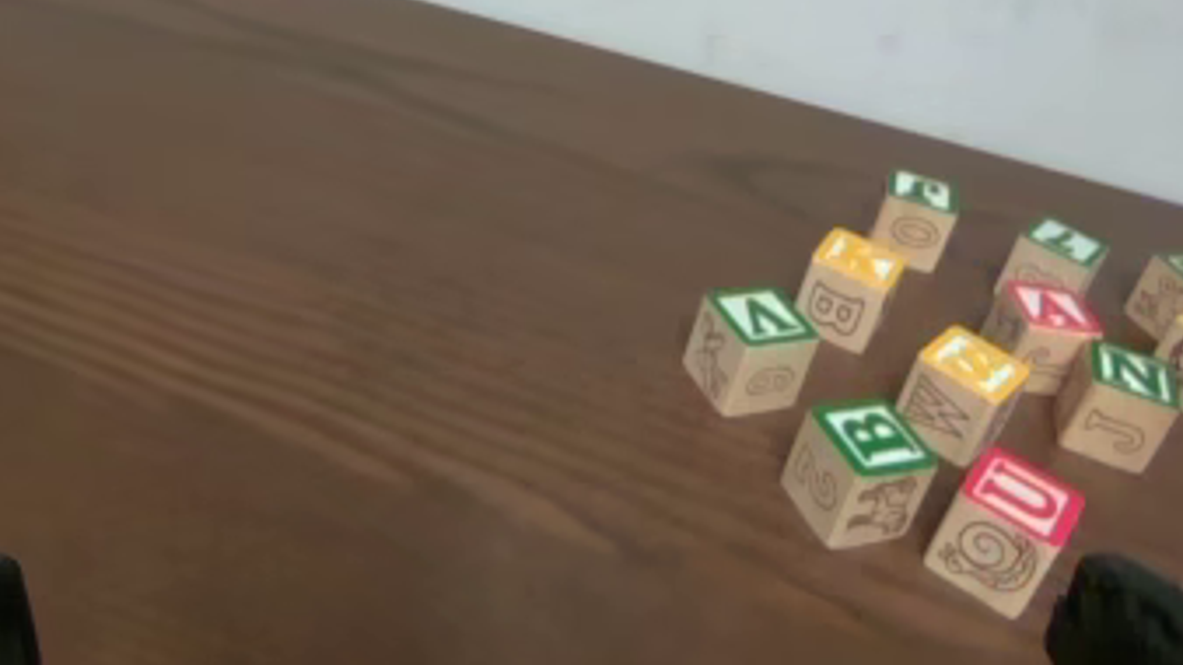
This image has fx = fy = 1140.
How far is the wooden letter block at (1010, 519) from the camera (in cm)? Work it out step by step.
True size: about 4.1 cm
Edge pixels: (969, 591), (1039, 470)
Size in pixels = sqrt((1039 - 969)^2 + (591 - 470)^2) = 140 px
Depth = focal length * true size / size in pixels = 1140 * 4.1 / 140 = 33.4 cm
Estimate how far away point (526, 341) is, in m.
0.397
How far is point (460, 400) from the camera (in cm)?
36.5
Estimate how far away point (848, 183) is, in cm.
54.2
